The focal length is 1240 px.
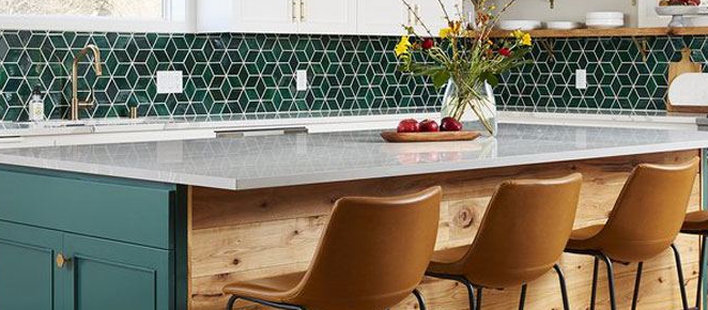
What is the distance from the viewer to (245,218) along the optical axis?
331 cm

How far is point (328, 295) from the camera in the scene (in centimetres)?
292

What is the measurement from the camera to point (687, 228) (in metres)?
4.31

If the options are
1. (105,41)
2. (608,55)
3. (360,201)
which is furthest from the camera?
(608,55)

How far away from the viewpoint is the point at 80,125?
5360mm

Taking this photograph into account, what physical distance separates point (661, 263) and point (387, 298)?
1957 millimetres

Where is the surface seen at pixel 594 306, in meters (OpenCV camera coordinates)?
(0.81, 0.51, 4.19)

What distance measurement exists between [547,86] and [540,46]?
245 millimetres

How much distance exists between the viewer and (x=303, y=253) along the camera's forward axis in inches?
137

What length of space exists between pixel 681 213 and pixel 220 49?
10.6 feet

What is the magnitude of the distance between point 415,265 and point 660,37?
4282 millimetres

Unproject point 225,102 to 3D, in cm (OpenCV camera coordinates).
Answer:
(-68, -28, 660)

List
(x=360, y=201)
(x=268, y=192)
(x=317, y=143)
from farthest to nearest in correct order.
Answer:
1. (x=317, y=143)
2. (x=268, y=192)
3. (x=360, y=201)

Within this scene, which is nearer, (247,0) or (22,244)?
(22,244)

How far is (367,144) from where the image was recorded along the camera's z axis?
4.03 metres

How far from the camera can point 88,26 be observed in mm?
5991

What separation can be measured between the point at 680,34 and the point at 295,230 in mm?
3919

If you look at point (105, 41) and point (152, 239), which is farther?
point (105, 41)

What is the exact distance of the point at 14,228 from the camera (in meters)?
3.67

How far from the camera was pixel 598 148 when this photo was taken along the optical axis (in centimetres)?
386

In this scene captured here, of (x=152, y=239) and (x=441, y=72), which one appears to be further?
(x=441, y=72)

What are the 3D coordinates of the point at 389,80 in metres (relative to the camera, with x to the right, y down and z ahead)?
(0.21, -0.45, 7.43)

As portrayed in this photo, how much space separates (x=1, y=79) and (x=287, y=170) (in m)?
3.04
